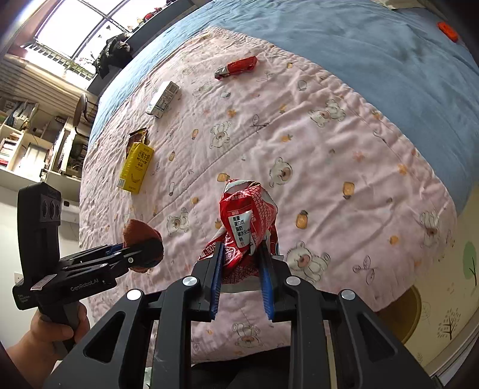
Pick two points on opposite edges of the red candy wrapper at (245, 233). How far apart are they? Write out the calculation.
True size: about 6.2 cm
Edge pixels: (227, 283), (263, 188)
Size in the image = sqrt((263 - 227)^2 + (283 - 188)^2) = 102 px
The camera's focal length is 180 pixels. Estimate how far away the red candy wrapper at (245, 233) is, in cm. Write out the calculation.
Distance = focal length * true size / size in the image = 180 * 6.2 / 102 = 10.9 cm
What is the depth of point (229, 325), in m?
0.24
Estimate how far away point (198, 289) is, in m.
0.07
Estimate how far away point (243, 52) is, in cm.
35.0
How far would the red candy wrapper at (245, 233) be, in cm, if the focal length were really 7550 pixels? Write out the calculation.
Distance = focal length * true size / size in the image = 7550 * 6.2 / 102 = 458.9 cm
